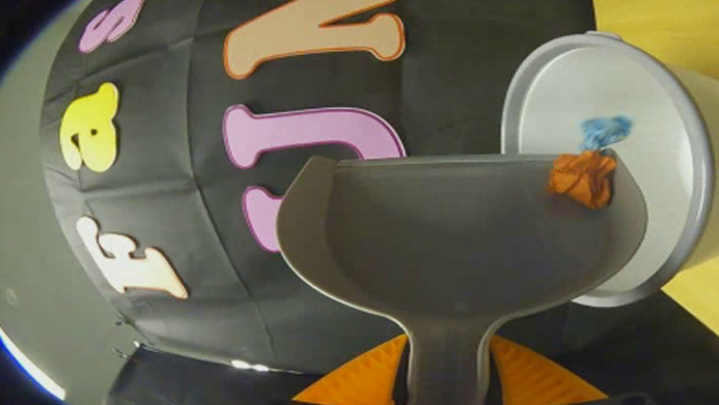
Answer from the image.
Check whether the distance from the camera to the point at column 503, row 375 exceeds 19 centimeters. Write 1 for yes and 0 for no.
0

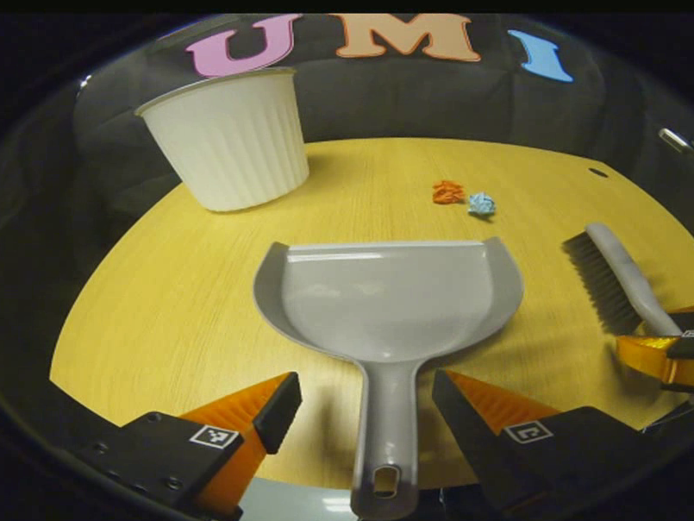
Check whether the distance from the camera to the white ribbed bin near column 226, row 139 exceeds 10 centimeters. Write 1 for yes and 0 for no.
1

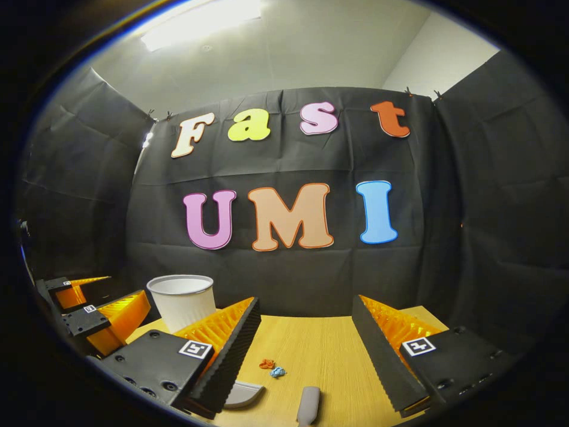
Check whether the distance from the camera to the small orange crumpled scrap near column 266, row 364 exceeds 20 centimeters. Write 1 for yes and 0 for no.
1

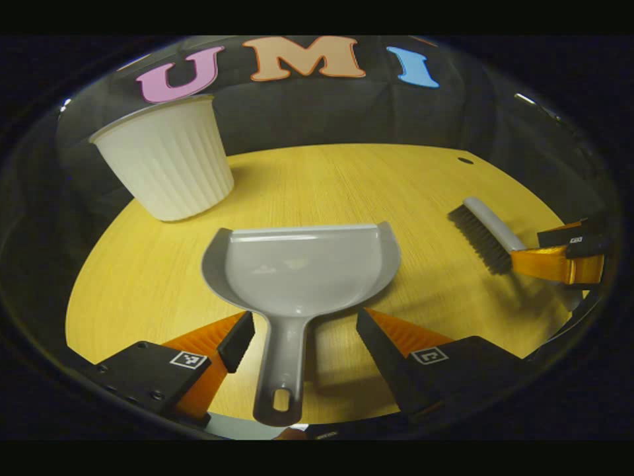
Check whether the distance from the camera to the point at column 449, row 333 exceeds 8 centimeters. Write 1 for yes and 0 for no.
1

